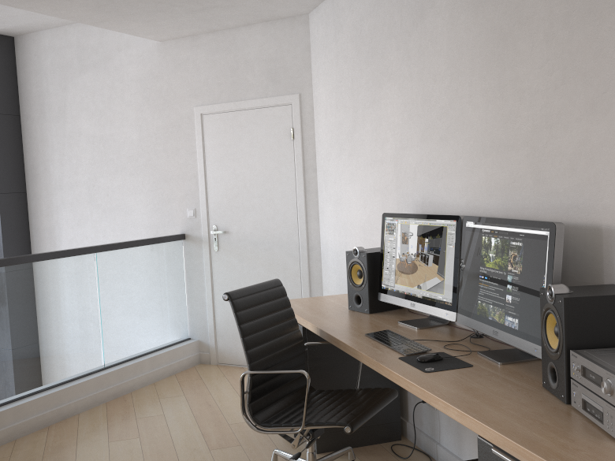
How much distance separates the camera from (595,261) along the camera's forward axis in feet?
7.78

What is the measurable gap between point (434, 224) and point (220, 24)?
2.89 meters

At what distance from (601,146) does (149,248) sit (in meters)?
3.88

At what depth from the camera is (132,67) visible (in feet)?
19.6

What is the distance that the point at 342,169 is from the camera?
4.68m

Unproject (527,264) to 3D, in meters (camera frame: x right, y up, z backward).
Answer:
(0.77, -0.12, -2.47)

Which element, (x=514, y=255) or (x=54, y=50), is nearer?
(x=514, y=255)

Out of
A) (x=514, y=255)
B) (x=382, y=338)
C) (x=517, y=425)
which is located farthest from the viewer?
(x=382, y=338)

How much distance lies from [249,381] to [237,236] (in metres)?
2.63

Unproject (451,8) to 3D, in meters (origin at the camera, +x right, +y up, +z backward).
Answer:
(0.65, 1.00, -3.17)

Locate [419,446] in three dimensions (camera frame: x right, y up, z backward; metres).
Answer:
(0.60, -1.17, -3.79)

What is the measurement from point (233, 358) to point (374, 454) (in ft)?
7.24

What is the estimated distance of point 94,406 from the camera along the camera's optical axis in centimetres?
479

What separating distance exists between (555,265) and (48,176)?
5.36 meters

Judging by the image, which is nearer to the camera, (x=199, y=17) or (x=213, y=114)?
(x=199, y=17)

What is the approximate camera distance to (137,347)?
5336mm

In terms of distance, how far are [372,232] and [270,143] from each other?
1480mm

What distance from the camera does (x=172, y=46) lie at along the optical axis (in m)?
5.74

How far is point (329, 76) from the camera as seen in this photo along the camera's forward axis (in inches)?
189

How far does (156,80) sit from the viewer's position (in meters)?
5.85

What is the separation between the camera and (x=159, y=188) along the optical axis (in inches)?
233

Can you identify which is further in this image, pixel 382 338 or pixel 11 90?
pixel 11 90

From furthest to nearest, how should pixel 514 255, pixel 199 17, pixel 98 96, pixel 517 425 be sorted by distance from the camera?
pixel 98 96 > pixel 199 17 > pixel 514 255 > pixel 517 425
